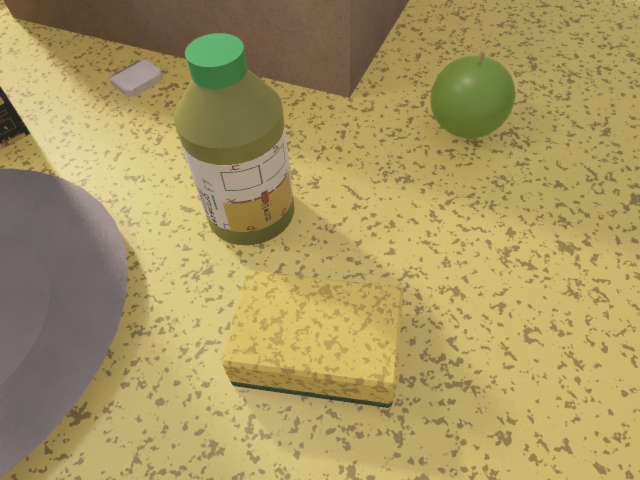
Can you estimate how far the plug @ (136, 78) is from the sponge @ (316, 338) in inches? Around 12.1 in.
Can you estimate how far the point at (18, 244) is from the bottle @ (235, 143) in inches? Around 7.3 in.
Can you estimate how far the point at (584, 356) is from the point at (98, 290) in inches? Around 11.4 in.
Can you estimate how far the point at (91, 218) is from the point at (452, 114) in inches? Around 10.4 in.
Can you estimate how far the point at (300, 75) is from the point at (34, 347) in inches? Around 11.4 in.
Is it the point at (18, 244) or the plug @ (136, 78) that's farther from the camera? The plug @ (136, 78).
